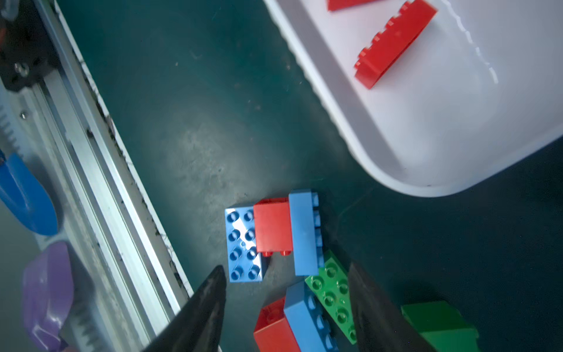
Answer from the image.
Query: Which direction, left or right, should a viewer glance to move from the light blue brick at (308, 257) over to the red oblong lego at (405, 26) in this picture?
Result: right
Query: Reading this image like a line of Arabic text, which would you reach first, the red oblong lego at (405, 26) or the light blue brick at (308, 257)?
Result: the red oblong lego
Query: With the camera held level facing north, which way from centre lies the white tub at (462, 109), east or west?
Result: east
